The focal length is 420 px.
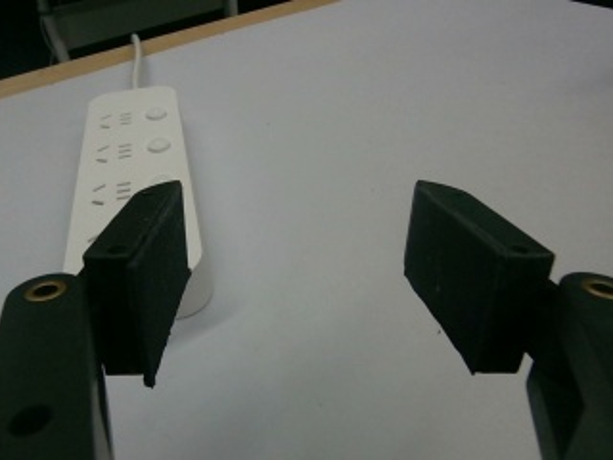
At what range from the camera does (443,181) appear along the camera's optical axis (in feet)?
0.977

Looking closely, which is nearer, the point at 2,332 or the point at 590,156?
the point at 2,332

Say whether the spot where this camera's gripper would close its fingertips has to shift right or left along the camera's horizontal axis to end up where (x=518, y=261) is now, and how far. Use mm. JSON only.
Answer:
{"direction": "right", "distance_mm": 43}

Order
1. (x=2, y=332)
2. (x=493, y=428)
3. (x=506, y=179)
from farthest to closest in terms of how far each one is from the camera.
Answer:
1. (x=506, y=179)
2. (x=493, y=428)
3. (x=2, y=332)

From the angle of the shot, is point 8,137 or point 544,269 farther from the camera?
point 8,137

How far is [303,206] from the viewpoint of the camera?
277 mm

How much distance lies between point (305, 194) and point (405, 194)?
0.219 ft

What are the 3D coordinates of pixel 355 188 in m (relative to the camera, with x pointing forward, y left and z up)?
(0.291, -0.033, 0.028)

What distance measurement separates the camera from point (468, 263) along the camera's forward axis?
87mm

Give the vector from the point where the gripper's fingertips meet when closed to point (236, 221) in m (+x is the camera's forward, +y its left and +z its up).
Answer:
(0.157, 0.040, 0.001)

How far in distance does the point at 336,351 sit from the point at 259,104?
0.832 feet

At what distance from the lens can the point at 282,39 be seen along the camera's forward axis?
0.497m

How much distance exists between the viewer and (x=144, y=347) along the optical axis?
0.078m

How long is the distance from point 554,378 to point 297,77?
38.9cm

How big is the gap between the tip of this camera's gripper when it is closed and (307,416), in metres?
0.110

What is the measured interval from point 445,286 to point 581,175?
0.883 ft

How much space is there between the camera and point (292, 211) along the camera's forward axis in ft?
0.893

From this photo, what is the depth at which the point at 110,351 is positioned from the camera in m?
0.078

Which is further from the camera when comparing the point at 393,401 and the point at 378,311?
the point at 378,311

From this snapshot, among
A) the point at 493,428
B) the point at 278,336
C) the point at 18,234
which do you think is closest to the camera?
the point at 493,428

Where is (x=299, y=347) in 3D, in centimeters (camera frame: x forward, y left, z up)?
(20.2, 0.4, -5.7)

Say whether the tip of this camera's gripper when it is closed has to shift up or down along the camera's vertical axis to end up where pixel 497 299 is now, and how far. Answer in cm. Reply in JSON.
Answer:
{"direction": "down", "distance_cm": 1.8}

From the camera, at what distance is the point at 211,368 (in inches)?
7.54

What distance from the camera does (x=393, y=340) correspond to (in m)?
0.206

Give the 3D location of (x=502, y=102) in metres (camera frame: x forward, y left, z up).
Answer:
(0.382, -0.172, 0.112)

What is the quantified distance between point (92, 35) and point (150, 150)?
1.606 meters

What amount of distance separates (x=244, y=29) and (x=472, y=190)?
37.8 cm
